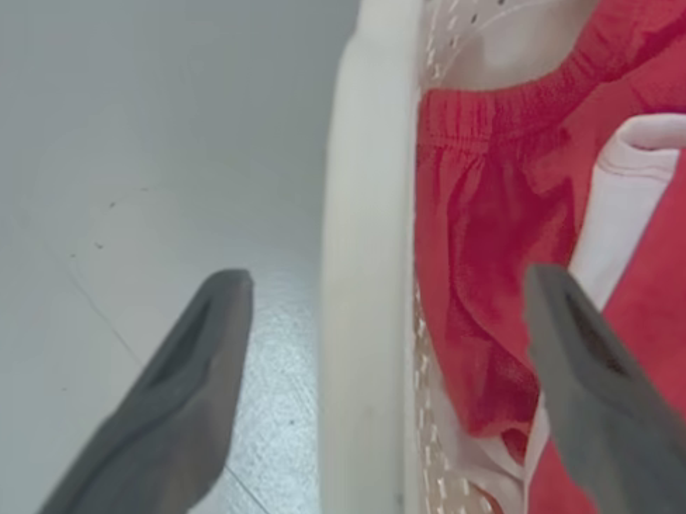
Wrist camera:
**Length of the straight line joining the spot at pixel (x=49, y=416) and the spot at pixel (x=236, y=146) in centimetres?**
14.3

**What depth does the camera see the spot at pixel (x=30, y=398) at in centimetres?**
31.0

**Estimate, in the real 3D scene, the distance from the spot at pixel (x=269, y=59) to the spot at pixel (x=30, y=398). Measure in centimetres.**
17.8

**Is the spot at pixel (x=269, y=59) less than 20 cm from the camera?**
no

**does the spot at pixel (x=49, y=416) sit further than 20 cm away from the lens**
yes

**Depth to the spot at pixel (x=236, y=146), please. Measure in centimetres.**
29.0

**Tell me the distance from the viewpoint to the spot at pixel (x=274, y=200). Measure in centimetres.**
29.1

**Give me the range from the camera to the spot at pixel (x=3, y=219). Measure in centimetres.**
30.3

